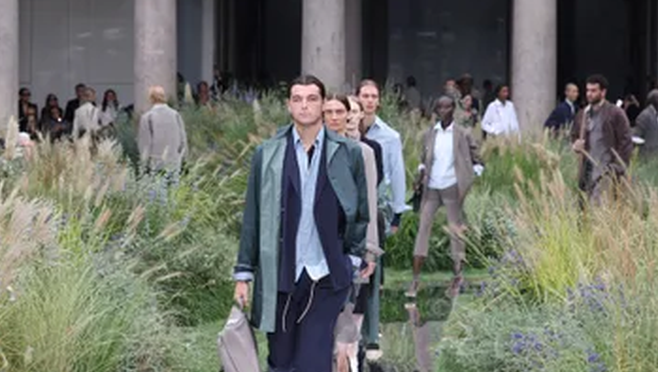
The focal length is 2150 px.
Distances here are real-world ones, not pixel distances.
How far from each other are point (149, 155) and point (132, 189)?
4.79m

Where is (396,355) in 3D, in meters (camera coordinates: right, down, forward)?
(0.43, 1.07, 13.54)

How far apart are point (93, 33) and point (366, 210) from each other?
92.5 ft

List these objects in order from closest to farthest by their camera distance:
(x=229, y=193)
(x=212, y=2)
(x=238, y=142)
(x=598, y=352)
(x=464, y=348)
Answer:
1. (x=598, y=352)
2. (x=464, y=348)
3. (x=229, y=193)
4. (x=238, y=142)
5. (x=212, y=2)

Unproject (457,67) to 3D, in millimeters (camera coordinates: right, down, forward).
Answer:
(2639, -2445, 44271)

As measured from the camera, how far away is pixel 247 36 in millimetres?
42397

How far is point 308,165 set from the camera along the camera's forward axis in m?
9.65

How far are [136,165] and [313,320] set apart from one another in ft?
38.7

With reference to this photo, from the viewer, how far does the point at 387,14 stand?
44.4 m

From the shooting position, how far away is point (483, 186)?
2113 centimetres

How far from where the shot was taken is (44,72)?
37325 millimetres

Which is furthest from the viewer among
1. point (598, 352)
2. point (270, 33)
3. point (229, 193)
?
point (270, 33)

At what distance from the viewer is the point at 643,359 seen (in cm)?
839

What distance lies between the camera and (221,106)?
25.0m

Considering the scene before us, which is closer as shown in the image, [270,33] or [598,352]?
[598,352]

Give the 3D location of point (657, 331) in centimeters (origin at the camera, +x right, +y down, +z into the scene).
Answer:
(130, 57, 850)

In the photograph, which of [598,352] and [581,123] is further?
[581,123]

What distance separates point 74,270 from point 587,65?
34.3 metres

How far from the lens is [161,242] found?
15047 millimetres

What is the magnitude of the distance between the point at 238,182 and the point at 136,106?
27.7 ft

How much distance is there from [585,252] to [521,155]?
10.1m

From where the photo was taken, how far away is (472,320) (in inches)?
437

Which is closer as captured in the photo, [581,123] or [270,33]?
[581,123]
